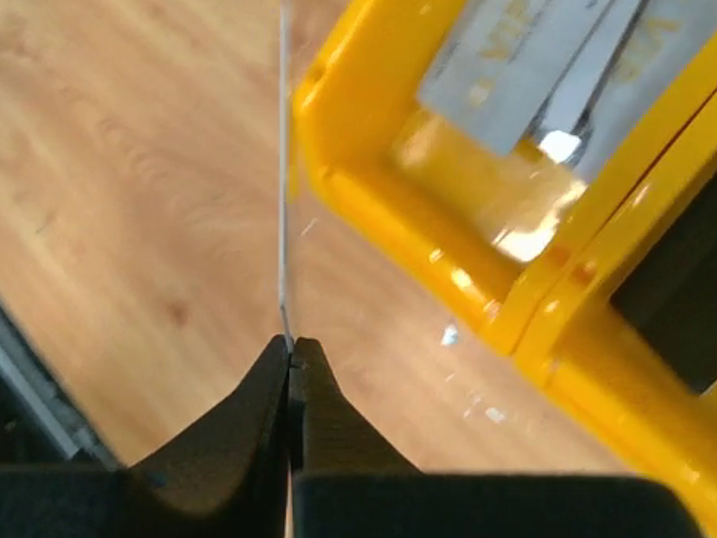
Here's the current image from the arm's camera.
[request] Which of the surface at [337, 374] and the surface at [135, 62] is at the greater distance from the camera?
[reply] the surface at [135, 62]
[request] What is the depth value of the surface at [383, 311]? A rough figure will do. Write numbers in words.
[reply] thirteen inches
[request] What's the camera depth reading for the surface at [387, 346]? A rough figure will do. Write numbers in words.
[reply] thirteen inches
